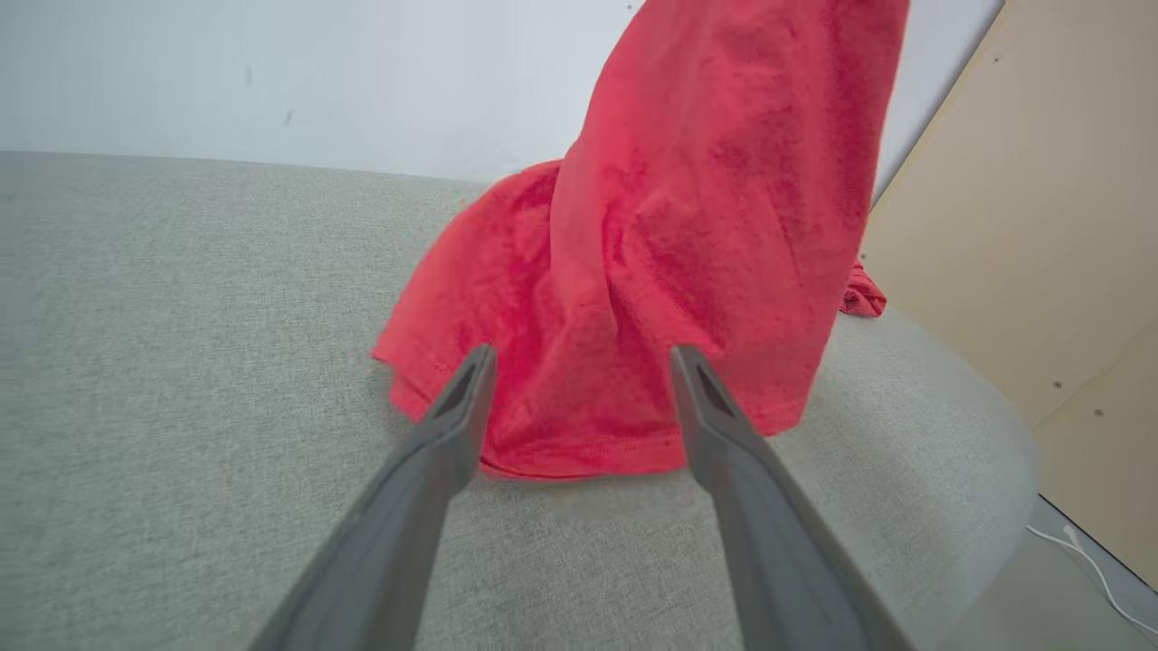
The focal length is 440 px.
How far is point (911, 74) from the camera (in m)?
0.786
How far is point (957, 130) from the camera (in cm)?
84.0
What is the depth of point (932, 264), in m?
0.909
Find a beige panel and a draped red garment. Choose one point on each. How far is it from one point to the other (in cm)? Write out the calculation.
Beige panel: pixel (1040, 225), depth: about 77.1 cm
Draped red garment: pixel (669, 272), depth: about 18.2 cm
Difference across the image: about 84.1 cm
Depth difference = 77.1 - 18.2 = 58.9 cm
Total distance = sqrt(difference across the image^2 + depth difference^2) = sqrt(84.1^2 + 58.9^2) = 102.7 cm
